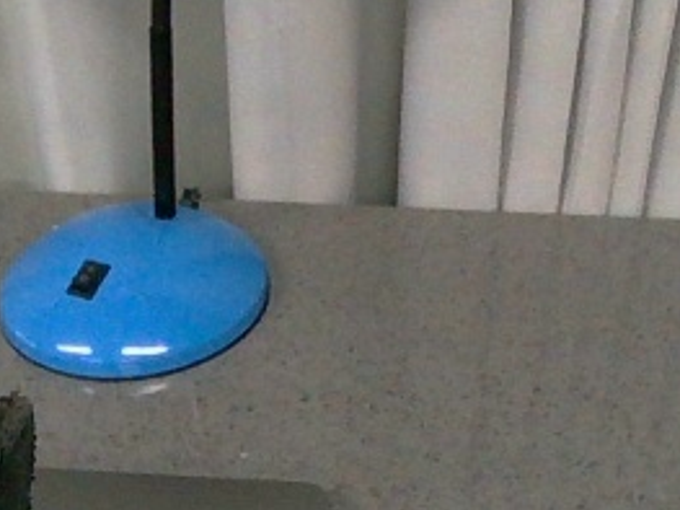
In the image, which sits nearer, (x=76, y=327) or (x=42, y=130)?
(x=76, y=327)

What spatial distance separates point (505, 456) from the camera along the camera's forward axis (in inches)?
18.00

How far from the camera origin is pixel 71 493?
0.431 m

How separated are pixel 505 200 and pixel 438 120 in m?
0.070

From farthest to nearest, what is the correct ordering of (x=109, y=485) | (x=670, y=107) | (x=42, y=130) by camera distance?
(x=42, y=130) > (x=670, y=107) > (x=109, y=485)

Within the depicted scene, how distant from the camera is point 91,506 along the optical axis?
42.4cm

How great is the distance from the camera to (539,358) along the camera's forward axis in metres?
0.513

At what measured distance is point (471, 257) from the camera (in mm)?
587

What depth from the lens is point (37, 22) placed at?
0.572 m

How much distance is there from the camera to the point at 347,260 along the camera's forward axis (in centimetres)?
58.4

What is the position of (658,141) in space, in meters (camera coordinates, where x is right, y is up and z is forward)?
(0.187, 0.067, 0.597)

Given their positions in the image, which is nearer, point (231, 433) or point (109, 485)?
point (109, 485)

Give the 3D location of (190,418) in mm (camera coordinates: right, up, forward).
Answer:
(-68, -74, 478)

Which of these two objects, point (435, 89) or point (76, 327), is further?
point (435, 89)

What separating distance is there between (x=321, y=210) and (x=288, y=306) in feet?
0.319

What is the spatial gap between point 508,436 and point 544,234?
174mm

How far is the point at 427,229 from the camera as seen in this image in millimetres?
610

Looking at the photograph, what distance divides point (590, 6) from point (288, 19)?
0.164 m

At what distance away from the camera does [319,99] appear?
0.598m

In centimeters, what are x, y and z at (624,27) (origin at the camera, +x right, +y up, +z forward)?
(15.4, 12.3, 54.7)

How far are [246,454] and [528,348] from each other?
0.154 meters

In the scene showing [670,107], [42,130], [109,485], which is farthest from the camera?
[42,130]

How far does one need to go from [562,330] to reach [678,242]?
11.7cm
